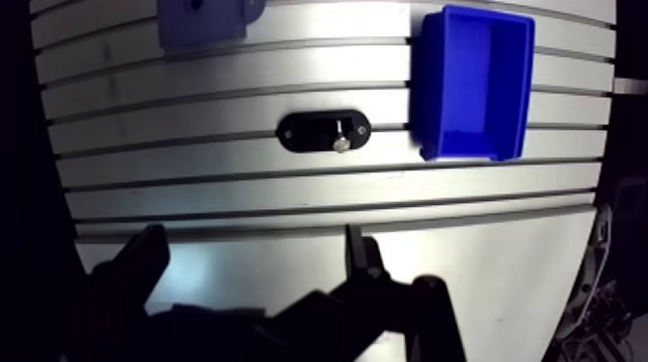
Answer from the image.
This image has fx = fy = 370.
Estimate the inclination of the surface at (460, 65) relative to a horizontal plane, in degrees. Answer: Around 2°.
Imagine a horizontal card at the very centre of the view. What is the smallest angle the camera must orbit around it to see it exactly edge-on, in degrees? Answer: Around 70°.
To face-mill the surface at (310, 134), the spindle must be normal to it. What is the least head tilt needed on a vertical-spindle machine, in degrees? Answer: Around 14°.
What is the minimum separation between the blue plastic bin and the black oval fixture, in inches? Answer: Around 2.0 inches.
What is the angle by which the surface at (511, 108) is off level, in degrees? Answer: Around 86°.
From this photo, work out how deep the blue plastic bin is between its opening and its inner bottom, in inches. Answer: Around 2.9 inches.
